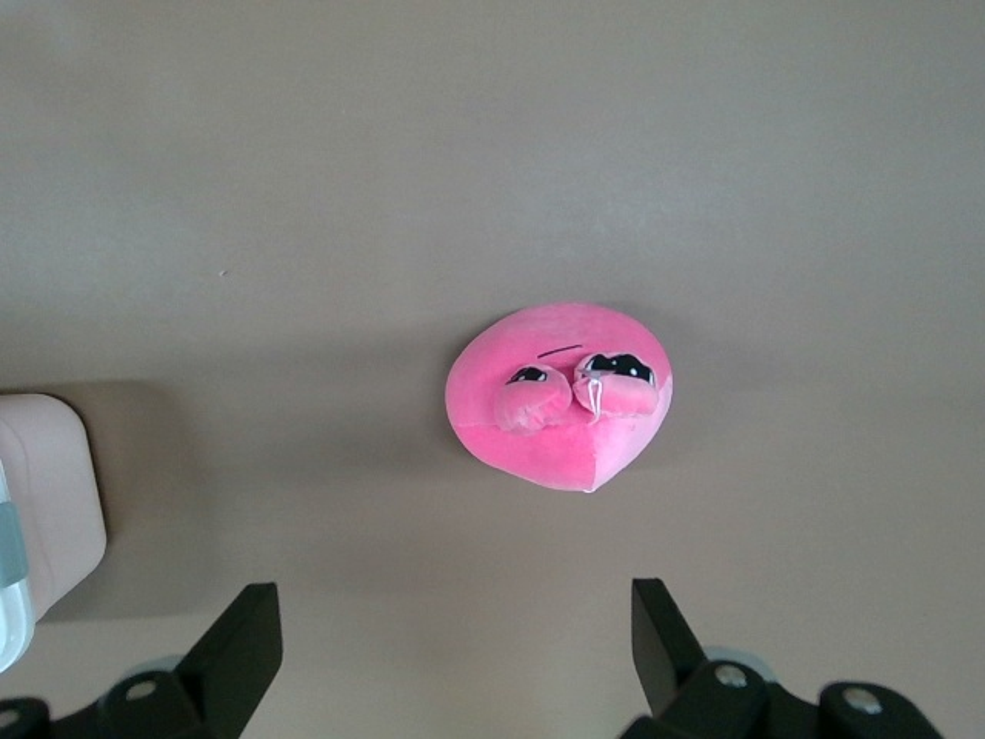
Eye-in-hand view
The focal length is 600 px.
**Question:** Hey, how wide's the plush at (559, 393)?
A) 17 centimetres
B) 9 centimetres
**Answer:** A

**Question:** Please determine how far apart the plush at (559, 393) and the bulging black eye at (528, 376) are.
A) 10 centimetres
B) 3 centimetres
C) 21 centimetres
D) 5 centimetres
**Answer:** B

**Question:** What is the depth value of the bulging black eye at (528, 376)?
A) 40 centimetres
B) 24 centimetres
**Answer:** A

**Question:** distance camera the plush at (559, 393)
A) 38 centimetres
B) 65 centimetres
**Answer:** A

